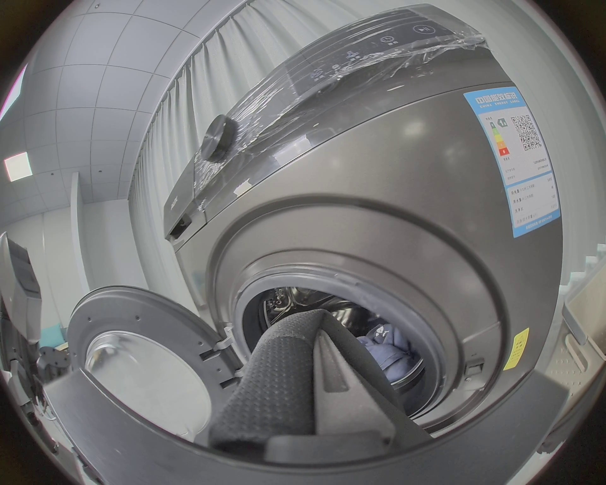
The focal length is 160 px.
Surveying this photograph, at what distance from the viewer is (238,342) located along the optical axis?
0.277 meters

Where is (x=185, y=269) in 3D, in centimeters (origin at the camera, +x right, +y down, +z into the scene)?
(-26.0, 6.1, 31.0)

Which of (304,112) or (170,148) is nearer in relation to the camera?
(304,112)

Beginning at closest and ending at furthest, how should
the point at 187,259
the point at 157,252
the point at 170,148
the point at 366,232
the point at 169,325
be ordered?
the point at 366,232, the point at 169,325, the point at 187,259, the point at 170,148, the point at 157,252

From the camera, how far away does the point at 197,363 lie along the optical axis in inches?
9.20

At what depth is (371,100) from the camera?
92 mm

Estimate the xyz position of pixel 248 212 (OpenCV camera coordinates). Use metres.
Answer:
(-0.061, -0.033, 0.173)

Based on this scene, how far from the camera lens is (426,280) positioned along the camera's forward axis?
0.370 feet

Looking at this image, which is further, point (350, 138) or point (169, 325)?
point (169, 325)

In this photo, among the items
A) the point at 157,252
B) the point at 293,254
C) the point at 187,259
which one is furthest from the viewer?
the point at 157,252

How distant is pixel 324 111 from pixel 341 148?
35mm

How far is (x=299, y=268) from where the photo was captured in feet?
0.545

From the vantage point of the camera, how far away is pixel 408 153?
0.306 feet

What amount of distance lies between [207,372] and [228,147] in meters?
0.382

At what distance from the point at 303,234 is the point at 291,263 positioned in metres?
0.037

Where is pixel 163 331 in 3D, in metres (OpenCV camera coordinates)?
(-0.256, 0.164, 0.219)

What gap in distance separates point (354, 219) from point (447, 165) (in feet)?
0.264

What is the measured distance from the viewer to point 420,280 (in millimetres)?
116

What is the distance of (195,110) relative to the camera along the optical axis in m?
0.935

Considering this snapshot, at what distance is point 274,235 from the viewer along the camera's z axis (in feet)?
0.577

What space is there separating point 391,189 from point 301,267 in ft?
0.354

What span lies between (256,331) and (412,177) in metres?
0.337
